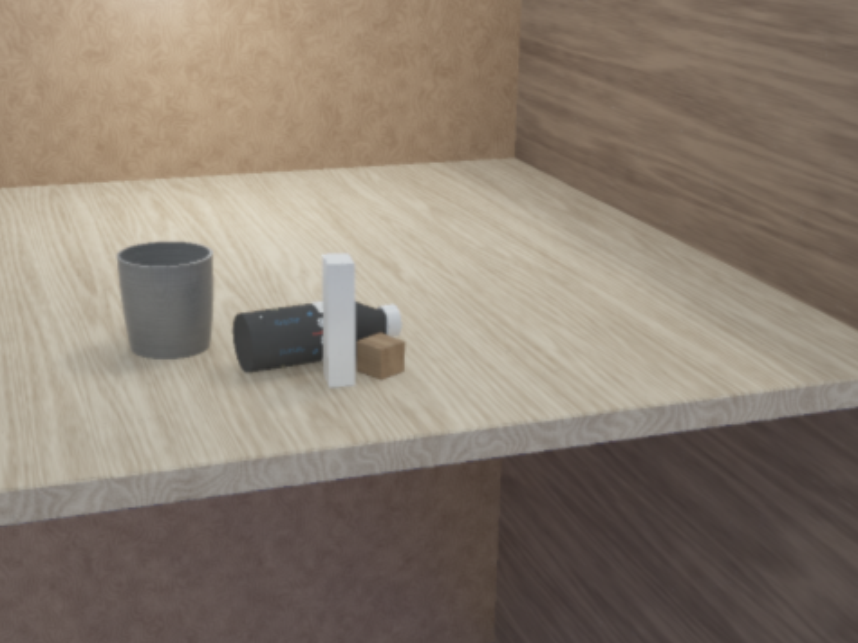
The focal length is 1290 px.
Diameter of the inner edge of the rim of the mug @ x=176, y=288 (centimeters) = 8.0
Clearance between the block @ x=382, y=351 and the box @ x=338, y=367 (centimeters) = 0.7
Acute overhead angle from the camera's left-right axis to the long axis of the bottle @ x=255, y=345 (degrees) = 27
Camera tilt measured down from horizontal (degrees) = 19
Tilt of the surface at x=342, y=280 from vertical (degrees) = 0
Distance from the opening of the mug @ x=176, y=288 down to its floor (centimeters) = 8.1
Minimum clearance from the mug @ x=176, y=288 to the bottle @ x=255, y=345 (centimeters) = 3.5
